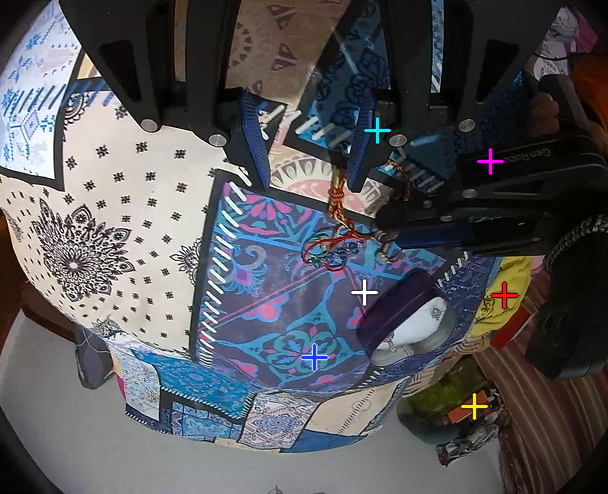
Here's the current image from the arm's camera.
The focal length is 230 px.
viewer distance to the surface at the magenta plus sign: 6.9 cm
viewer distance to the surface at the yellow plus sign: 93.6 cm
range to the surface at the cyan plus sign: 7.4 cm
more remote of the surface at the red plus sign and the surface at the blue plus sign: the surface at the red plus sign
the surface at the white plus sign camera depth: 19.7 cm
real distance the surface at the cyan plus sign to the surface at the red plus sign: 57.6 cm
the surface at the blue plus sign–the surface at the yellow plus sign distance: 156.0 cm
